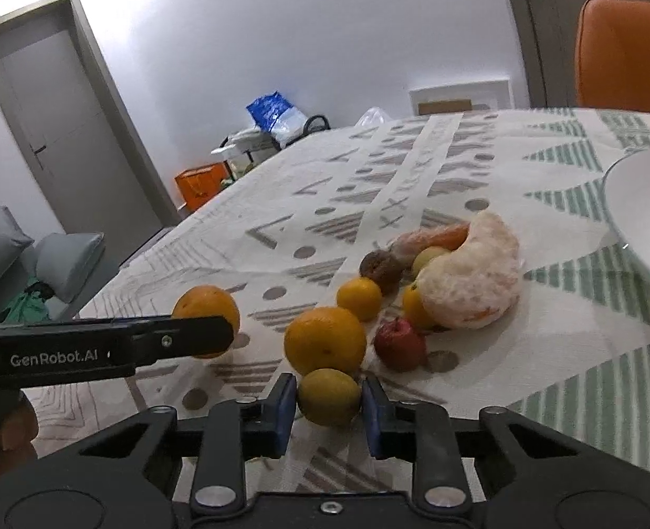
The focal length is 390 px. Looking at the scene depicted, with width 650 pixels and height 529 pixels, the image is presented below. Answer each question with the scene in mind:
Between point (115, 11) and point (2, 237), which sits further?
point (115, 11)

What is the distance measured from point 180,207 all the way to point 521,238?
9.310 ft

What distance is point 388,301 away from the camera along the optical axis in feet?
0.72

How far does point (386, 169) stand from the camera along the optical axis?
0.38 meters

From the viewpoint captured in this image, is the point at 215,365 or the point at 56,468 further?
the point at 215,365

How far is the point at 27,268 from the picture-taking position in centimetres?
169.7

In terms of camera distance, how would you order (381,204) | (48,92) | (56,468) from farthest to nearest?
(48,92) > (381,204) > (56,468)

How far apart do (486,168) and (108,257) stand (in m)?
1.57

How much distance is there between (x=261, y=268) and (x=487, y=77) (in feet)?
5.04

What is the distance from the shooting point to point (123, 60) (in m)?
2.20

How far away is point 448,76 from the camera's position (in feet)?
4.86

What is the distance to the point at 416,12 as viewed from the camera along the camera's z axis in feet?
4.48

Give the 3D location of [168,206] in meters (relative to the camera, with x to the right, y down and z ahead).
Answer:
(-1.133, -0.427, 2.668)

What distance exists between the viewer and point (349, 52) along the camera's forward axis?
1623 millimetres

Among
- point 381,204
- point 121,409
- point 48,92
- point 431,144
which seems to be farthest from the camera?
point 48,92

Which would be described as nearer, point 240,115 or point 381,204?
point 381,204

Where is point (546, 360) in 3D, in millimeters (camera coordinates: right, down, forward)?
(97, 41, 149)

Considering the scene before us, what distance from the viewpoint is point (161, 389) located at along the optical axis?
21.8 centimetres

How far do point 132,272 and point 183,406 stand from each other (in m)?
0.23

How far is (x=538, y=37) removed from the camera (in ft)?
3.84

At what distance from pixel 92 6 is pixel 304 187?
2787 millimetres

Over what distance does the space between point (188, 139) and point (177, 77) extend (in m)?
0.45

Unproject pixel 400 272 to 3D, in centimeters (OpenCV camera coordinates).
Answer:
(4.3, 0.4, 22.1)
